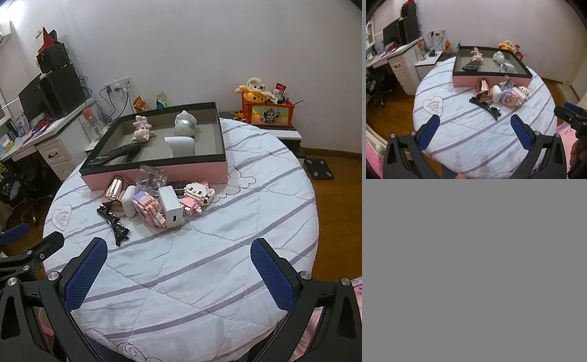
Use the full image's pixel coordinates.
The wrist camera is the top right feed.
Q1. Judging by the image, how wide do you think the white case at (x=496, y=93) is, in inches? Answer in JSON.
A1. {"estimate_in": 1.1}

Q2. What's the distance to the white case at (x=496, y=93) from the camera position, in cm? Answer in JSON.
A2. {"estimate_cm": 22.3}

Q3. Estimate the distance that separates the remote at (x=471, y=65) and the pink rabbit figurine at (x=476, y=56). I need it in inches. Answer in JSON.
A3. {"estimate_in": 5.0}

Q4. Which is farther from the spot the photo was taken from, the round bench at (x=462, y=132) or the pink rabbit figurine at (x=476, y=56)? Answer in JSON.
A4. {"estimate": "pink rabbit figurine"}

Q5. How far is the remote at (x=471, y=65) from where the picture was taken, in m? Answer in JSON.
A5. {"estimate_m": 0.248}

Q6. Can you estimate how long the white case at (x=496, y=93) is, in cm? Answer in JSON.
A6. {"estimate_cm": 5.1}

